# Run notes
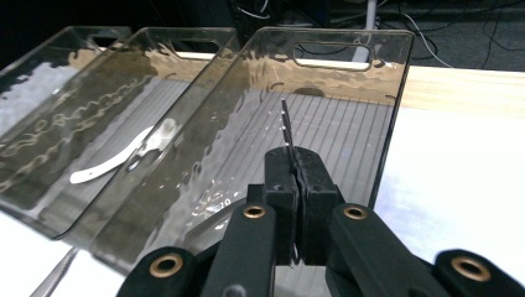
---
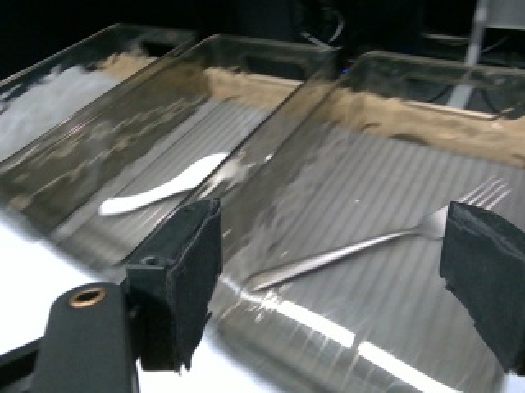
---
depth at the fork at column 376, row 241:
0.25 metres
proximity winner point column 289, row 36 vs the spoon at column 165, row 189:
The spoon at column 165, row 189
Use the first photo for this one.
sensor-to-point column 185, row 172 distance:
0.23 metres
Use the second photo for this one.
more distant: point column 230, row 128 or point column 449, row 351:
Point column 230, row 128
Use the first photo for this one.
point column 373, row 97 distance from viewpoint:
0.29 metres
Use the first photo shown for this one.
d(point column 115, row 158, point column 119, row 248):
0.16 metres
